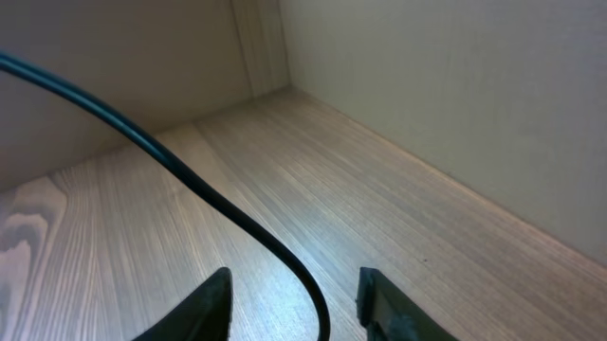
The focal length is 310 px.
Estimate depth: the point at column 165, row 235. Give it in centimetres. It's roughly 45.4 cm from the lens.
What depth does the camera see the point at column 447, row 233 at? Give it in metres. 0.386 m.
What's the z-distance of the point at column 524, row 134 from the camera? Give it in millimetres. The camera is 343 mm from the point at column 524, row 134.
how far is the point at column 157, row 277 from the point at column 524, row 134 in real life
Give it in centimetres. Best guess: 47.6 cm.
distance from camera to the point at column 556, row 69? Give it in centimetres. The camera is 29.2 cm from the point at column 556, row 69.
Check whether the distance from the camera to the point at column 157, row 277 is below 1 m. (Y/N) Y
